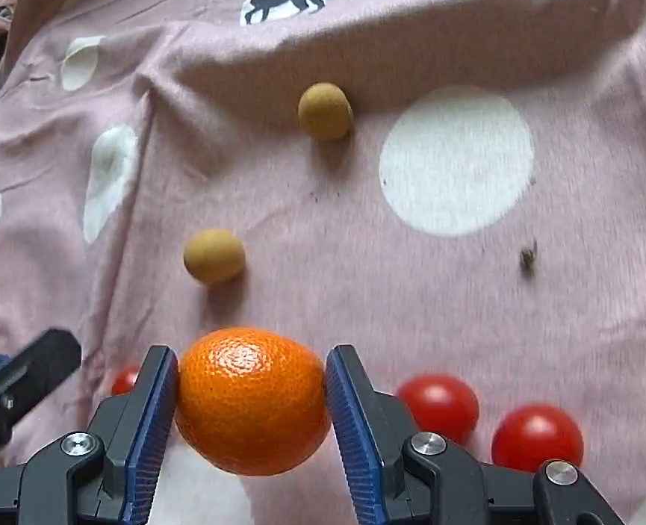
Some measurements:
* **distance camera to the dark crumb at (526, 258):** 15.8 centimetres
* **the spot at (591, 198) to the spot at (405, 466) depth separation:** 7.4 centimetres
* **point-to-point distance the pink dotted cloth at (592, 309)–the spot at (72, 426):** 21.2 centimetres
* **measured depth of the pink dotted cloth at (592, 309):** 14.0 centimetres
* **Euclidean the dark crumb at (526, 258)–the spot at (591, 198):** 3.6 centimetres
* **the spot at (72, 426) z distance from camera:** 17.2 centimetres
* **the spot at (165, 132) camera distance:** 23.2 centimetres
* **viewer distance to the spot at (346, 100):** 19.5 centimetres
